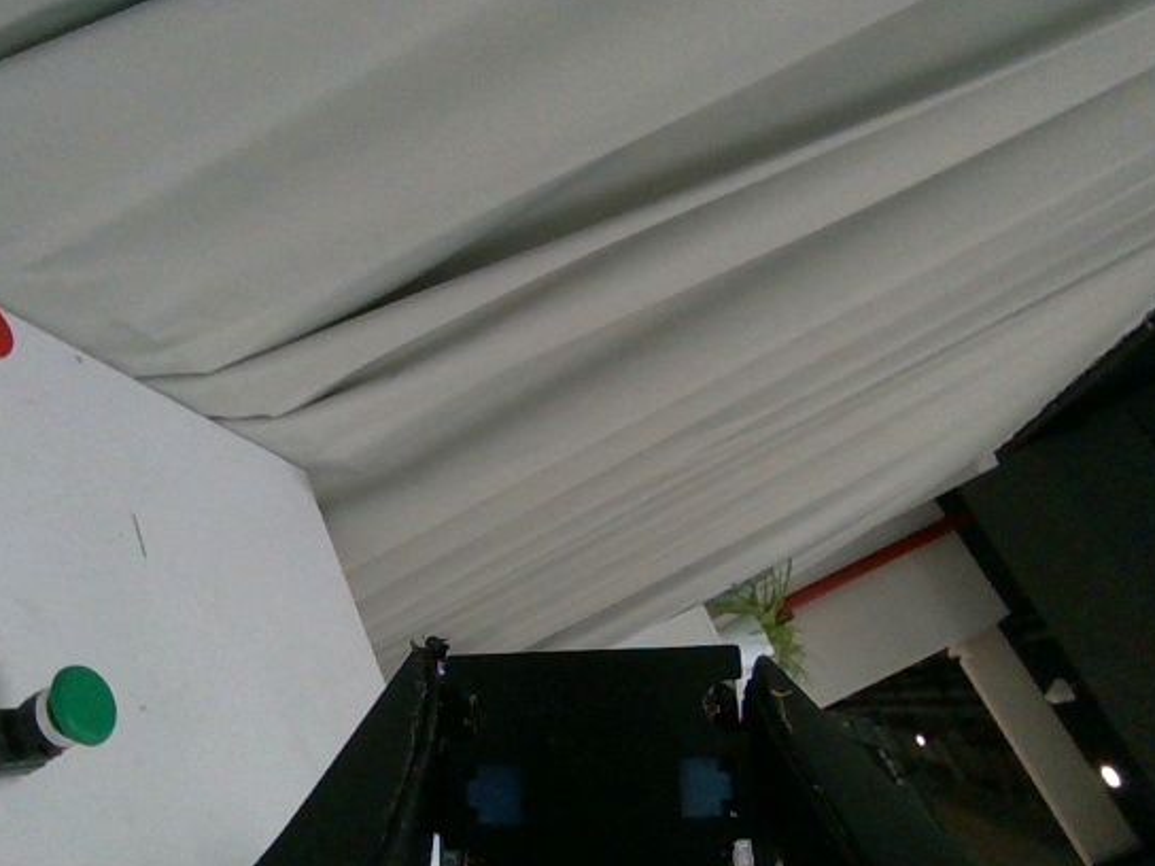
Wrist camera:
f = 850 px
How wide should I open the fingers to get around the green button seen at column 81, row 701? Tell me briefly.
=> Roughly 3 centimetres.
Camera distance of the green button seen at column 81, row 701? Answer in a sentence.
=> The camera is 38 centimetres from the green button seen at column 81, row 701.
